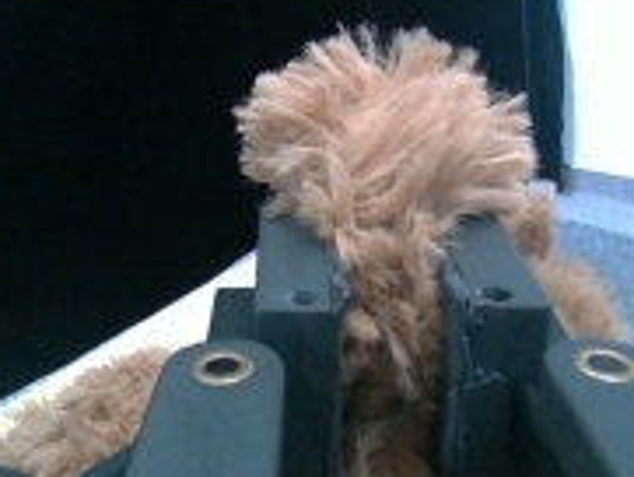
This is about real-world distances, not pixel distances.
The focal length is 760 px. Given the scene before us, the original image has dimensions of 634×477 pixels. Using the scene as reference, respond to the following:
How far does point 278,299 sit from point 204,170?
1.44 meters

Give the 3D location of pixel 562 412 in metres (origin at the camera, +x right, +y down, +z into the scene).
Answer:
(0.021, 0.015, 0.068)

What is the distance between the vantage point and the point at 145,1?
4.299 feet

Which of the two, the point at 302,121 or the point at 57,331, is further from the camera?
the point at 57,331

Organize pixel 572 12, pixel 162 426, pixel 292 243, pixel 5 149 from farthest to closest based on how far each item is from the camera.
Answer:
pixel 572 12
pixel 5 149
pixel 292 243
pixel 162 426

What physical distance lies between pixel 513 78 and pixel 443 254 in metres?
1.43

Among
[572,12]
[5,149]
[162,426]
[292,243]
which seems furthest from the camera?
[572,12]

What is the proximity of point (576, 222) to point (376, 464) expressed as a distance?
1.84 m

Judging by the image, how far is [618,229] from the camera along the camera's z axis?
177.2cm

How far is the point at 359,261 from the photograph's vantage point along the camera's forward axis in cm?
8.9

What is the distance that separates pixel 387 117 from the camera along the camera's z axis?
98 mm

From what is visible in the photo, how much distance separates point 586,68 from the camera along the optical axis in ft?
5.67

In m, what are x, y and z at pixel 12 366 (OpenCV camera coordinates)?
(-0.518, 0.216, 1.296)

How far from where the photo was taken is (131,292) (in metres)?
1.44

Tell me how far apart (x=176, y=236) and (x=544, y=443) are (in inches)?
56.62

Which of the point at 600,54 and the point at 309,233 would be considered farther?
the point at 600,54

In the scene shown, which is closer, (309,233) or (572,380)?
(572,380)

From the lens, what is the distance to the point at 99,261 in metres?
1.37

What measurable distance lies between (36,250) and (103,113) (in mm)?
260

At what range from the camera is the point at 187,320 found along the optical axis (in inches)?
23.60

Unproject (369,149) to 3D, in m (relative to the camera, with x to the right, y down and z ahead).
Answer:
(0.007, -0.011, 0.095)

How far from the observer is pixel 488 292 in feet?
0.26

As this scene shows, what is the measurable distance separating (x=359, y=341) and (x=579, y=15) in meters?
1.76
